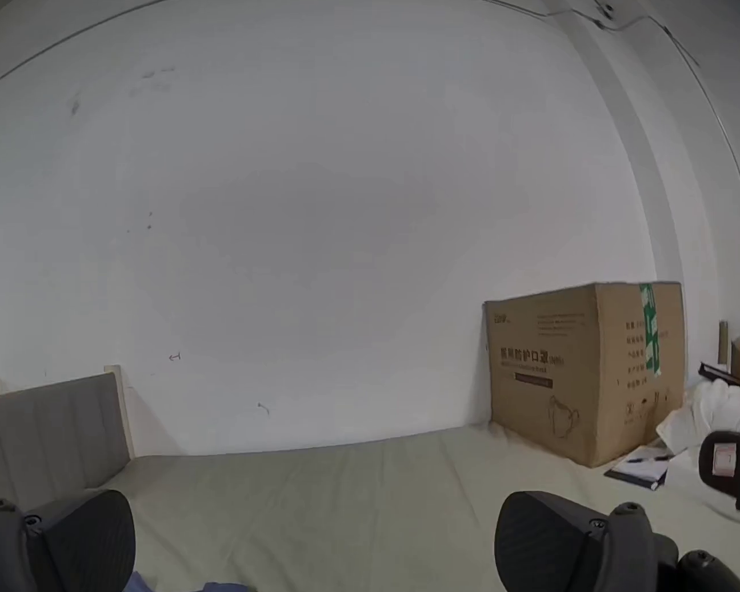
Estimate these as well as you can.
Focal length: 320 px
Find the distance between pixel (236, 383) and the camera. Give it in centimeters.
Around 110.0 cm.
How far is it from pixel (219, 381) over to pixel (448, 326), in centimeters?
Around 91.7 cm.
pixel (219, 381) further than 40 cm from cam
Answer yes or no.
Yes.
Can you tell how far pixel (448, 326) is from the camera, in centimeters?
Around 128.0 cm.
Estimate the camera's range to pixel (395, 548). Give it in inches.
Around 18.9 in.
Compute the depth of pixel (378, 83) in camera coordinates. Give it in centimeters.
Around 136.2 cm.
